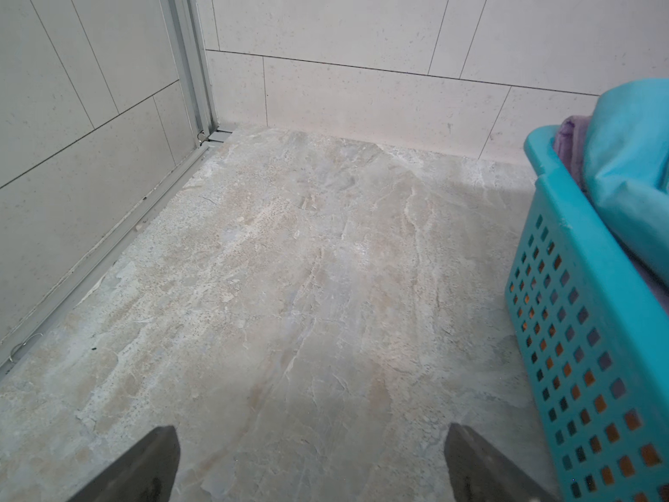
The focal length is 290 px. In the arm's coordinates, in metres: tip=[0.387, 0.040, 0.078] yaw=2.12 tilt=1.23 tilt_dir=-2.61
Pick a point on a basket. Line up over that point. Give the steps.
Basket: pixel (583, 349)
Going straight down, the gripper lands at: (314, 472)
Gap right in the image ~ 0.119 m
Gap up in the image ~ 0.032 m
Image right, in the arm's axes = (cos(yaw), sin(yaw)) = (cos(2.12), sin(2.12)) = (-0.522, 0.853)
Image up, in the arm's axes = (-sin(yaw), cos(yaw)) = (-0.853, -0.522)
Move = gap right * image right + gap up * image up = 0.119 * (-0.522, 0.853) + 0.032 * (-0.853, -0.522) = (-0.089, 0.085) m
New position = tip + move = (0.387, 0.040) + (-0.089, 0.085) = (0.298, 0.125) m
Distance to move = sqrt((-0.089)**2 + 0.085**2) = 0.123 m
Already lined up (within 0.02 m)? 0.123 >= 0.02, so no
